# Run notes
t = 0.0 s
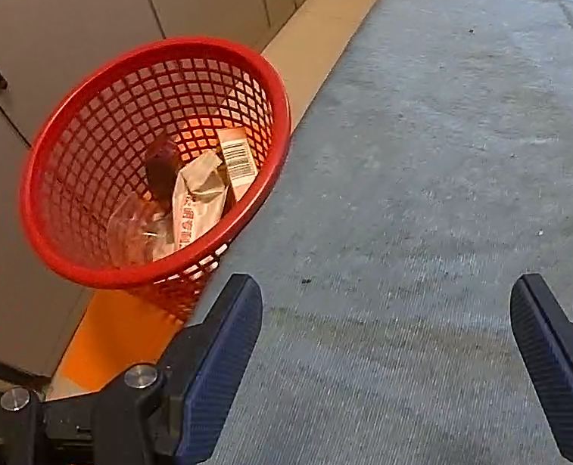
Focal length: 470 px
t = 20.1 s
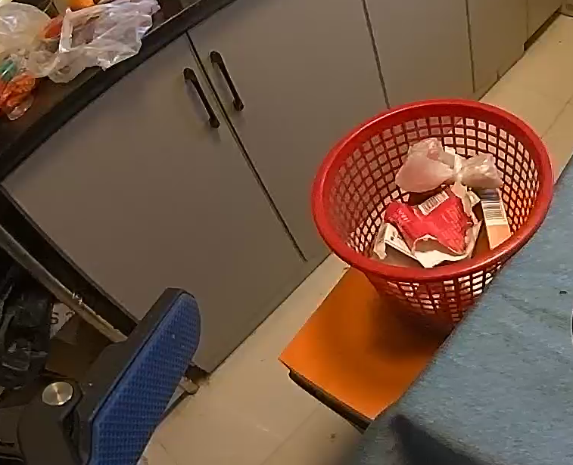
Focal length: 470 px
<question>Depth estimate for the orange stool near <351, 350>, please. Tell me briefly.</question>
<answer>About 50 cm.</answer>
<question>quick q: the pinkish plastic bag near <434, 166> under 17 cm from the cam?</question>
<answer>No</answer>
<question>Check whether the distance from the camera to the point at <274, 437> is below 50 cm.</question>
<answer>No</answer>
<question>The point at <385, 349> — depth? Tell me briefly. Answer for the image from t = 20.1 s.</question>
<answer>Roughly 48 cm.</answer>
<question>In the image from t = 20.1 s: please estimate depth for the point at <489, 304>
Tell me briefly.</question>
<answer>Depth: 29 cm.</answer>
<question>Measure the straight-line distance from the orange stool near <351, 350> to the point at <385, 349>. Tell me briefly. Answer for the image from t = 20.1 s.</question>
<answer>Best guess: 4 cm.</answer>
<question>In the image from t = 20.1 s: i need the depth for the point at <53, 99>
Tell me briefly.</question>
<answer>62 cm or so.</answer>
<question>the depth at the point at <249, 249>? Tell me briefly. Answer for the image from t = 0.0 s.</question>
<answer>About 25 cm from the camera.</answer>
